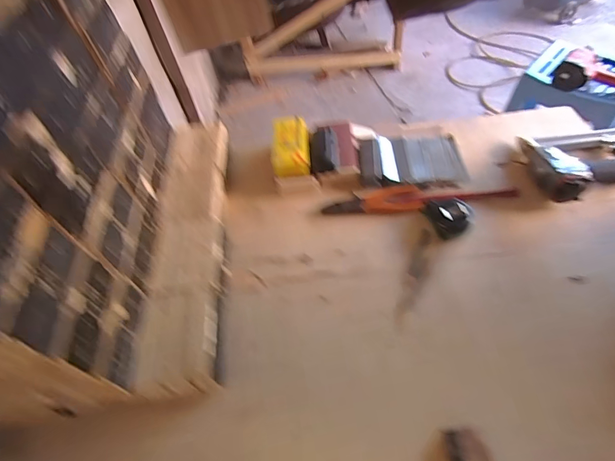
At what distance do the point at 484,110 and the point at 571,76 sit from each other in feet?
2.341

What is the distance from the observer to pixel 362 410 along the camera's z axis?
0.462 meters

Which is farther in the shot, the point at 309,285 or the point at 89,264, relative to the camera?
the point at 309,285

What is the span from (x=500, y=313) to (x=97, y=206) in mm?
535

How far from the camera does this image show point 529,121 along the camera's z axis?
73.5 centimetres

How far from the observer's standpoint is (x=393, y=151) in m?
0.705

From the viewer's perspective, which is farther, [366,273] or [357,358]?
[366,273]

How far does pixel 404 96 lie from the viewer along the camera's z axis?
5.748 ft

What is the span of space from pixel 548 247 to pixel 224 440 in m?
0.531

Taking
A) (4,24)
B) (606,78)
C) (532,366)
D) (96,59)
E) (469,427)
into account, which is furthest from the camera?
(606,78)

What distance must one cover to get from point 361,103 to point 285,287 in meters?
1.356

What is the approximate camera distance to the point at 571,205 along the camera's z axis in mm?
595

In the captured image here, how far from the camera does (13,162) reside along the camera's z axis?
346mm

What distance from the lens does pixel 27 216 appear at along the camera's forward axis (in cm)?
35.1

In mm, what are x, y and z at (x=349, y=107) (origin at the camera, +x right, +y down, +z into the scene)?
(202, -571, 1732)

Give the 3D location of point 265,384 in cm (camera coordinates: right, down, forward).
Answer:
(-5.2, 19.8, 49.4)

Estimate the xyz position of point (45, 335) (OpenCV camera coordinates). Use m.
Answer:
(-0.222, 0.090, 0.349)

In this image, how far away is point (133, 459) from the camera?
45.2 centimetres

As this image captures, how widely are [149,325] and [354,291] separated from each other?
0.279 metres

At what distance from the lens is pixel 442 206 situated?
59.9 cm

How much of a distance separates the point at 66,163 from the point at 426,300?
47.2 cm

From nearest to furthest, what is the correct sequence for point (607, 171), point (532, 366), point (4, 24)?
1. point (4, 24)
2. point (532, 366)
3. point (607, 171)

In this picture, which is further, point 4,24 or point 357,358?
point 357,358
